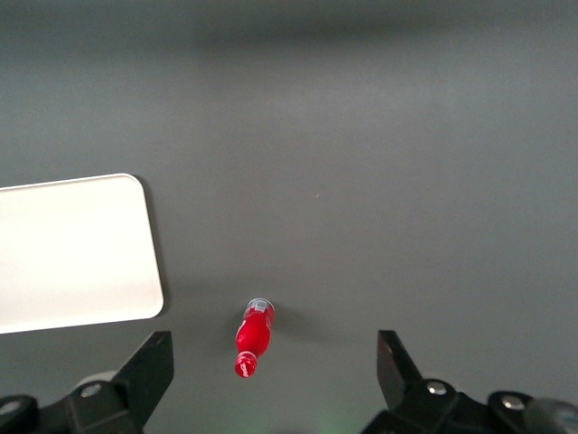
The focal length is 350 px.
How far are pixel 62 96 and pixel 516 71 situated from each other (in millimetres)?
779

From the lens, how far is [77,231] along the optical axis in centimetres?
62.7

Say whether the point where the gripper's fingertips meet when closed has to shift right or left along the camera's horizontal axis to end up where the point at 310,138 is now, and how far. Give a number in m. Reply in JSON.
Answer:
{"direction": "right", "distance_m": 0.039}

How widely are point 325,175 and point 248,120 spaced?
0.164m

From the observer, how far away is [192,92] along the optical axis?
59.3 centimetres

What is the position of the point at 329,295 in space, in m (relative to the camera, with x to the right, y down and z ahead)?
(0.066, 0.144, 0.646)

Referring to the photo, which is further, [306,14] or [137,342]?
[137,342]

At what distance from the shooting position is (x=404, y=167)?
61.1 centimetres

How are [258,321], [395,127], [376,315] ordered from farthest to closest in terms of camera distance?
[376,315], [395,127], [258,321]

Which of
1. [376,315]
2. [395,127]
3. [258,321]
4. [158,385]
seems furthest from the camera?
[376,315]

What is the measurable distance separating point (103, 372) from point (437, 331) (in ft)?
2.126

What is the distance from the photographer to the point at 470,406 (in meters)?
0.095

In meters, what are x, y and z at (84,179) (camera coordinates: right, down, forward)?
(-0.370, -0.067, 0.612)

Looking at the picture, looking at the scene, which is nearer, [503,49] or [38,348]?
[503,49]

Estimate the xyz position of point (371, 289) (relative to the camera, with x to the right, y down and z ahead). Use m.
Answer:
(0.145, 0.134, 0.644)

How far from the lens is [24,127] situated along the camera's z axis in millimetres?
601

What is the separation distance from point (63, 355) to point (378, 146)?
0.711 m

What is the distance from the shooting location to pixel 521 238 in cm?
63.0

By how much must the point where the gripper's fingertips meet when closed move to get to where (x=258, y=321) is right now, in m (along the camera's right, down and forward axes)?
(-0.046, 0.114, 0.403)

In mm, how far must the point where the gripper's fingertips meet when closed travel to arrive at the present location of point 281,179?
475

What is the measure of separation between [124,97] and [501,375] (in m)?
0.868

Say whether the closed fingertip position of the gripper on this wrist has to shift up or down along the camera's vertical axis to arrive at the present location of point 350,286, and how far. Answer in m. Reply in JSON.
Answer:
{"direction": "down", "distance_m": 0.074}

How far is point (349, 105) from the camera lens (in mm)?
596

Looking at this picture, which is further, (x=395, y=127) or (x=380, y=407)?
(x=380, y=407)

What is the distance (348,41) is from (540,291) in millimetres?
575

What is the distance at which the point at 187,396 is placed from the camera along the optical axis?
67.7cm

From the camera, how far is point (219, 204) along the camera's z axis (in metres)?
0.621
